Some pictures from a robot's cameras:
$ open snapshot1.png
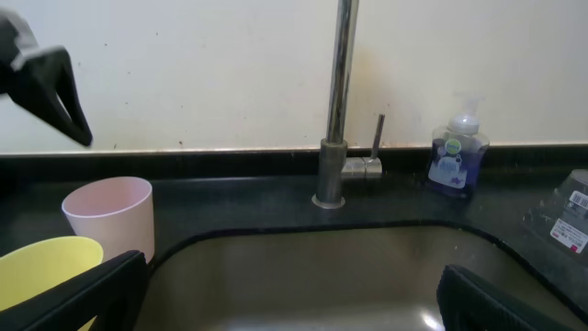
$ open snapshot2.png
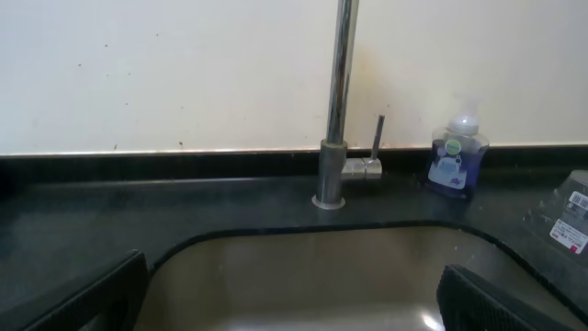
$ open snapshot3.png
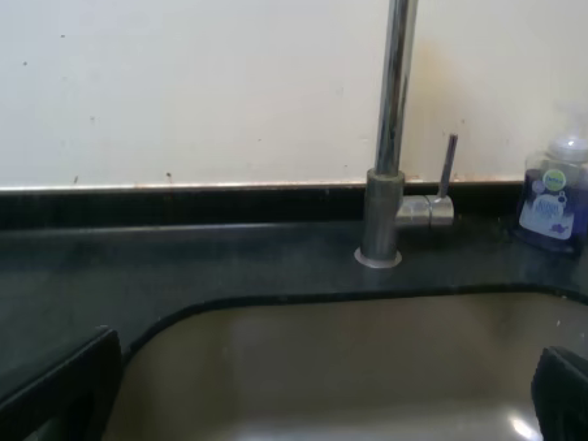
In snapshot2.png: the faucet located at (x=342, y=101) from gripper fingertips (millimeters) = 317
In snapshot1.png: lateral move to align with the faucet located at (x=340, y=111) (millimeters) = right: 55
